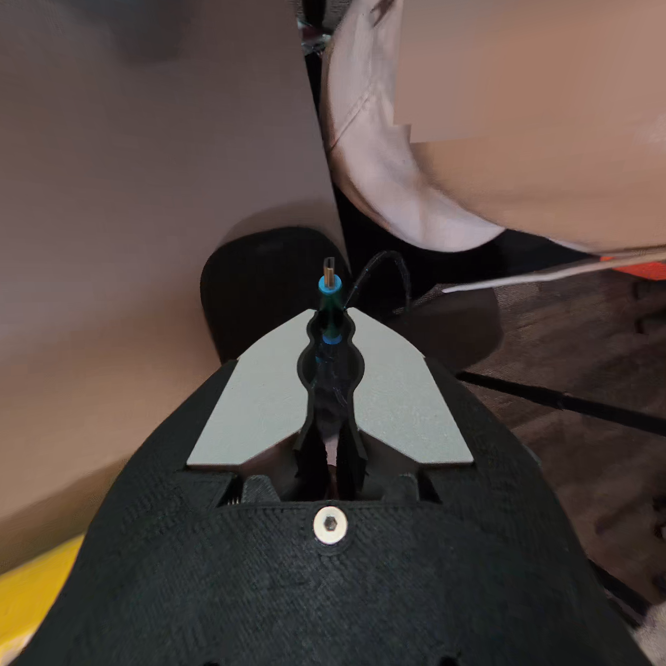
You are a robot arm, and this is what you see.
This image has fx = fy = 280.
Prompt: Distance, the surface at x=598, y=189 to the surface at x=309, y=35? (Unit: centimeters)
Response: ~38.7 centimeters

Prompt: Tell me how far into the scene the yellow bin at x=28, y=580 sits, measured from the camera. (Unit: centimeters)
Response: ~17.3 centimeters

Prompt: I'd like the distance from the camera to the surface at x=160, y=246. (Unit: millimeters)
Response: ~220 millimeters

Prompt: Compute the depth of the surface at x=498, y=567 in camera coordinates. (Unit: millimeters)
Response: ~44 millimeters

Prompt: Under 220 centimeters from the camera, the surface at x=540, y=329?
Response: yes

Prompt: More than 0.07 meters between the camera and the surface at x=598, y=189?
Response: yes

